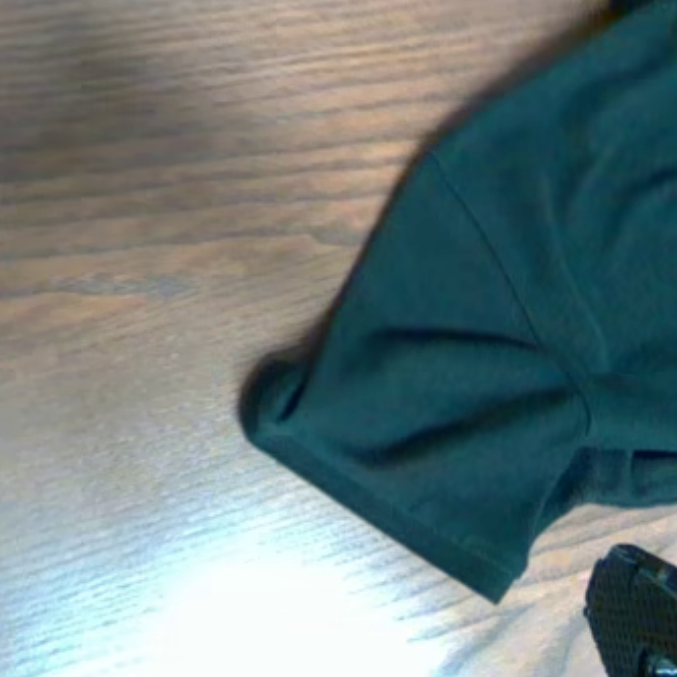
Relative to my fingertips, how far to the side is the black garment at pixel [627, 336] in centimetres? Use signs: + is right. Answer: +17.1
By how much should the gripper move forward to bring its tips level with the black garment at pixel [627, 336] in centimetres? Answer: 22.4
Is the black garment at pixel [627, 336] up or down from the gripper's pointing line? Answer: down
